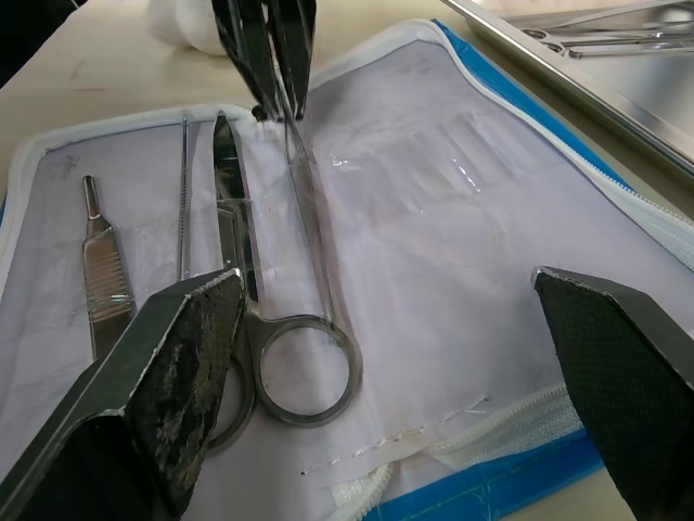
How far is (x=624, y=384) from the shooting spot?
2.59 inches

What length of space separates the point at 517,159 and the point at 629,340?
3.04 inches

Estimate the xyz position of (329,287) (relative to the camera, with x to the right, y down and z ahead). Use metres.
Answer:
(-0.004, 0.008, 0.109)

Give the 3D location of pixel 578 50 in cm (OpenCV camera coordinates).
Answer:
(10.3, -9.1, 18.6)

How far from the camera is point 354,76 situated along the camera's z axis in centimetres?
17.0

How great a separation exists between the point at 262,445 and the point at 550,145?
4.60 inches

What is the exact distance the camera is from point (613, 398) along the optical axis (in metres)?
0.07

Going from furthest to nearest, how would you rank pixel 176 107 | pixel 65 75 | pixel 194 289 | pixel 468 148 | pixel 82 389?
pixel 65 75 → pixel 176 107 → pixel 468 148 → pixel 194 289 → pixel 82 389

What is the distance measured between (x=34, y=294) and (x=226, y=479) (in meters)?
0.07

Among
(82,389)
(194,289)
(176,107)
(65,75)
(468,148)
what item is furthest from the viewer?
(65,75)

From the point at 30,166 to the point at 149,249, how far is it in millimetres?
64

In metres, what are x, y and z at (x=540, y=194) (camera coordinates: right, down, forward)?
(0.055, -0.017, 0.120)

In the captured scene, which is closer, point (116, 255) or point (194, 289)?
point (194, 289)

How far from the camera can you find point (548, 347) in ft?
0.31

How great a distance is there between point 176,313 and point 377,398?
46 millimetres

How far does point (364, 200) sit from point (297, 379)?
0.183 feet

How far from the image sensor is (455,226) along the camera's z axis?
0.12m

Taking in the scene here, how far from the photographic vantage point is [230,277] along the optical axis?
99 millimetres

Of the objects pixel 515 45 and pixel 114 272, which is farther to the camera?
pixel 515 45

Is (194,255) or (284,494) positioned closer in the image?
(284,494)

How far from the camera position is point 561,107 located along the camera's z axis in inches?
6.30

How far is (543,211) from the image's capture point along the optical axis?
11.6cm

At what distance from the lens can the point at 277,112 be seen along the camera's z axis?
0.14 meters
